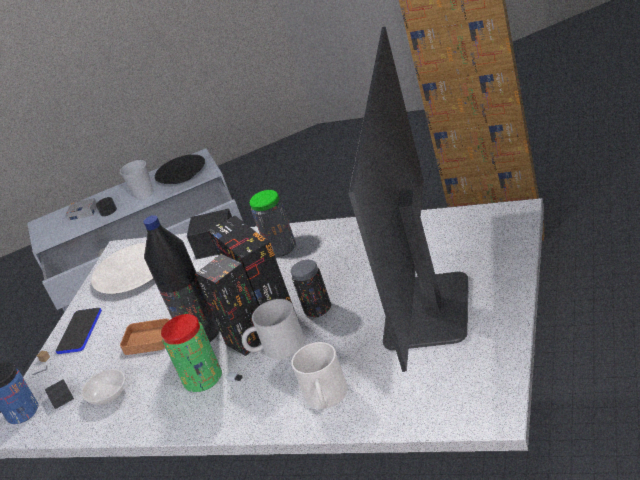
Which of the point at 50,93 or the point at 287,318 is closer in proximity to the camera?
the point at 287,318

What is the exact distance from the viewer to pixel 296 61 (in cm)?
443.0

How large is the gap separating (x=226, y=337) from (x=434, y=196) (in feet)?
6.325

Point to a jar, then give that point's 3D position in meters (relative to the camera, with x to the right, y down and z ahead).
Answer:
[191,353], at (-0.254, 0.224, 1.926)

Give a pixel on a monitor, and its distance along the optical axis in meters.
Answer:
(401, 224), 1.837 meters

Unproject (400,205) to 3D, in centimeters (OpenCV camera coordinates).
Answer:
(15.1, -6.5, 183.0)

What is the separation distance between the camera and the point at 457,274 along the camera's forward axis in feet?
6.749

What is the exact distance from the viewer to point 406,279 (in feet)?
5.932

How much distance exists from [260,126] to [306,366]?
2.754 m

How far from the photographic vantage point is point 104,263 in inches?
97.11

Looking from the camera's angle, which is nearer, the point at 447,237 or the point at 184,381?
the point at 184,381

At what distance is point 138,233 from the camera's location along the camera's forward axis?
10.590 ft

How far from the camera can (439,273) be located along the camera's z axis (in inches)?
82.40

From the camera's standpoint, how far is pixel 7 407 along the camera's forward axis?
202.8cm

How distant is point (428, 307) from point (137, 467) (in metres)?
1.457

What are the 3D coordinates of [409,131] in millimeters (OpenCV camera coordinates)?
(191, -231, 2079)

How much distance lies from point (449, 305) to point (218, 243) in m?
0.502

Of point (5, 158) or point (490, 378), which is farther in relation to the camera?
point (5, 158)

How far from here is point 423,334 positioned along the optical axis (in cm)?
193.1
